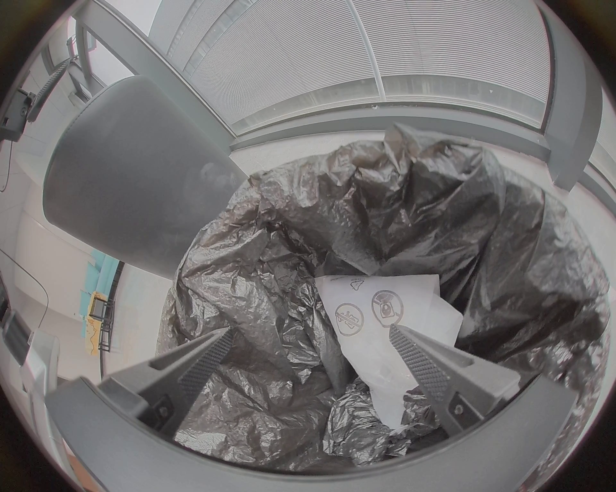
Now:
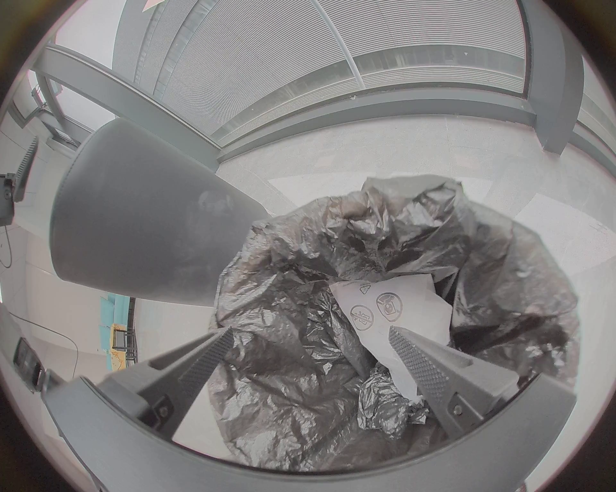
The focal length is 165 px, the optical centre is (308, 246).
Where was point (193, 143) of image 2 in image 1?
[210, 126]
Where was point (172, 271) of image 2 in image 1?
[157, 235]
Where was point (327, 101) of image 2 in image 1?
[349, 107]
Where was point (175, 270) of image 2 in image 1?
[160, 235]
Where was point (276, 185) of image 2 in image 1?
hidden
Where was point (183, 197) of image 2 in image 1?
[187, 162]
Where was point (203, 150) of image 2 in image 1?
[219, 135]
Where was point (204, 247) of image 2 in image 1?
[195, 217]
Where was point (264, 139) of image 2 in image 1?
[281, 134]
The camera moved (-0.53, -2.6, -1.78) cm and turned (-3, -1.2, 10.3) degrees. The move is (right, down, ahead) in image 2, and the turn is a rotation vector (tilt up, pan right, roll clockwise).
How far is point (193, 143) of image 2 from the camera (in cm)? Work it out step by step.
Same point in image 1: (210, 126)
Lens distortion: too large to triangulate
Depth by eye ≈ 73.5 cm
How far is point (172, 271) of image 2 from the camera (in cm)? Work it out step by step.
Same point in image 1: (157, 235)
Lens distortion: too large to triangulate
Depth by eye ≈ 21.8 cm
